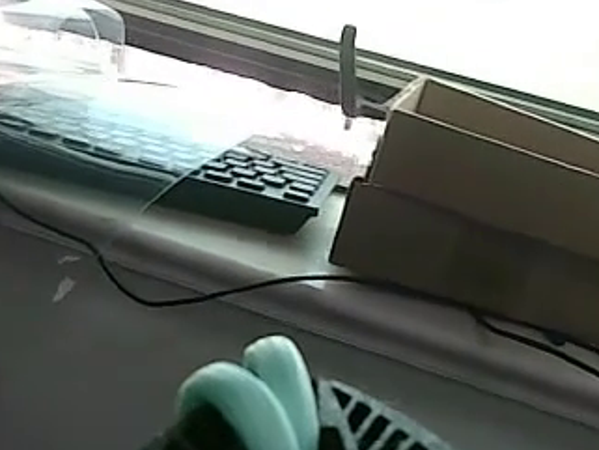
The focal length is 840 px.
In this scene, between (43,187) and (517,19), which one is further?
(517,19)

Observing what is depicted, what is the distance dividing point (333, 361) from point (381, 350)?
0.105 feet

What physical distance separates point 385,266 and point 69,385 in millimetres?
233

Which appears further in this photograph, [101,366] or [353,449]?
[101,366]

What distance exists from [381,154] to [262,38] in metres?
0.62

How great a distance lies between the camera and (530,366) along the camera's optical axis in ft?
1.40

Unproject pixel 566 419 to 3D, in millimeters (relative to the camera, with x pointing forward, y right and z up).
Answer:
(431, 141, -103)

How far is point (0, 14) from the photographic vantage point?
75.6cm

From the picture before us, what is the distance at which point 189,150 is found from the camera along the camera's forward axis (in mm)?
572

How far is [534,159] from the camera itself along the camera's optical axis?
0.42 metres

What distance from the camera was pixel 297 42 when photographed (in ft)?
3.35

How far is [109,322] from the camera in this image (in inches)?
20.80

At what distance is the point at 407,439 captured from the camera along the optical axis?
11.3 cm

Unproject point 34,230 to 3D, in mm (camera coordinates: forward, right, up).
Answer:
(523, -158, -4)

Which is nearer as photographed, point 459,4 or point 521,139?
point 521,139

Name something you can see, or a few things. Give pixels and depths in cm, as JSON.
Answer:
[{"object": "keyboard", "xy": [237, 178], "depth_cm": 54.7}]

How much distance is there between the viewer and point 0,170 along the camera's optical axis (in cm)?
53.5

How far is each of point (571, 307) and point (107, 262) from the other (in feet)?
0.88
